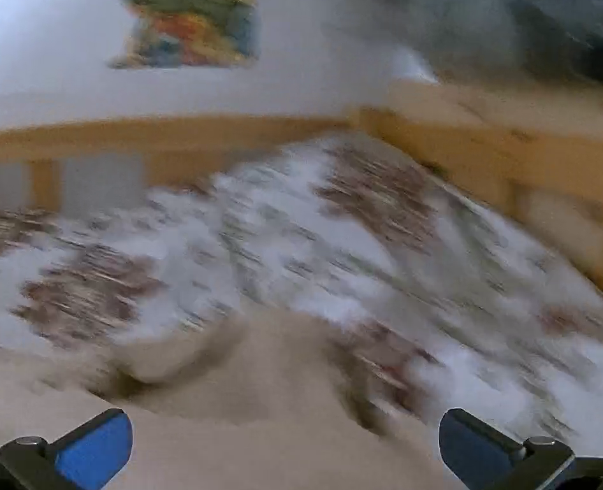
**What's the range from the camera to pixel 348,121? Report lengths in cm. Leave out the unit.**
78.4

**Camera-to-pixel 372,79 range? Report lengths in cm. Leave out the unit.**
83.7

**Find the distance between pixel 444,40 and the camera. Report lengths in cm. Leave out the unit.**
51.3

